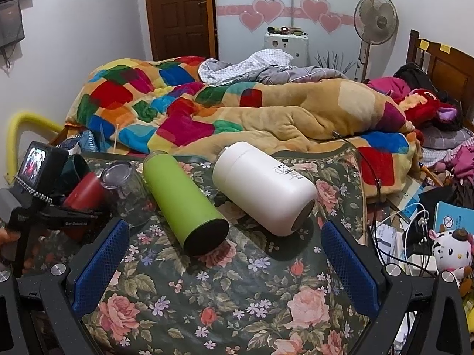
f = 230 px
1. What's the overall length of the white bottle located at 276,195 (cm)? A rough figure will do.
14
